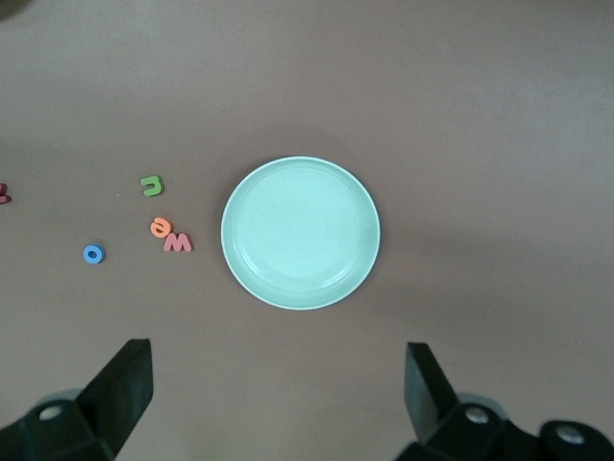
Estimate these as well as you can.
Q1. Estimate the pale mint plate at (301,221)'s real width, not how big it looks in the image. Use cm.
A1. 19.8

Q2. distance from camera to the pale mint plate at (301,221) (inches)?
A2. 22.0

